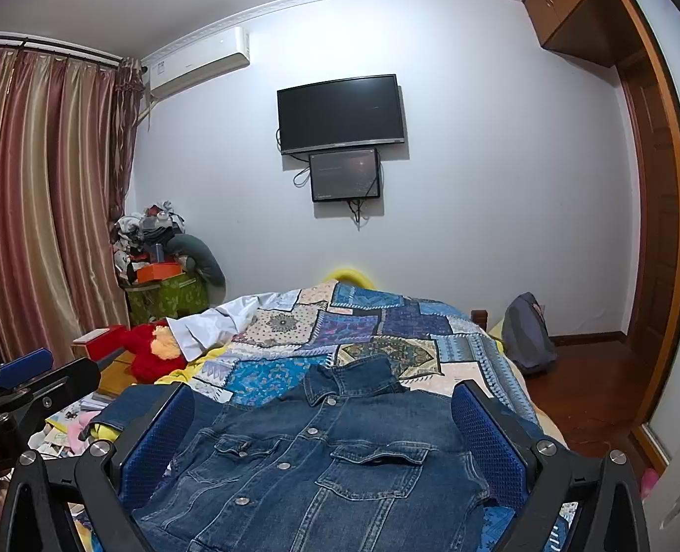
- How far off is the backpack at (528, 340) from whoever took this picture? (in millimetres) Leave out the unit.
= 1439
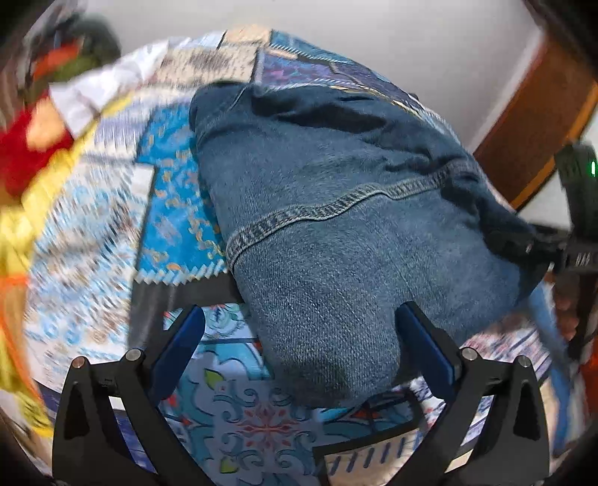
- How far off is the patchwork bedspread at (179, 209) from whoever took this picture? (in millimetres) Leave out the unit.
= 225
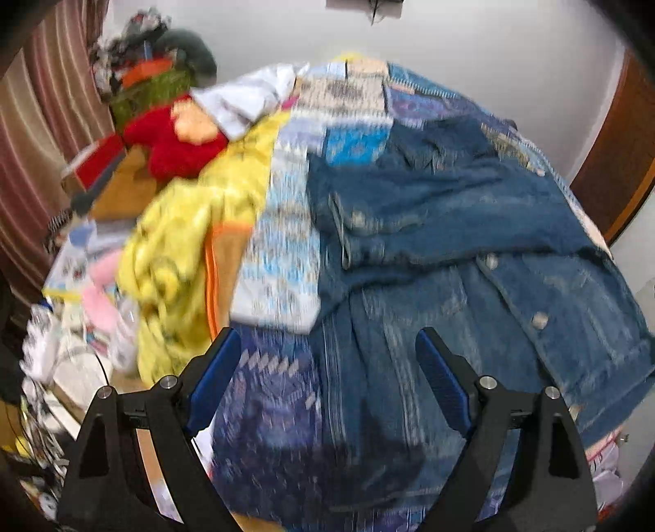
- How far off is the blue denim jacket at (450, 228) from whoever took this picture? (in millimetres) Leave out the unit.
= 299
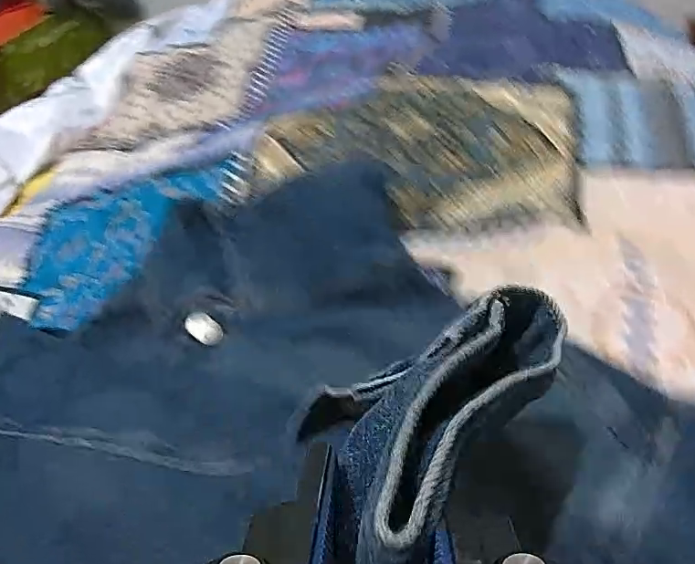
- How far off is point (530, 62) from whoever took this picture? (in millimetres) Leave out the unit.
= 466
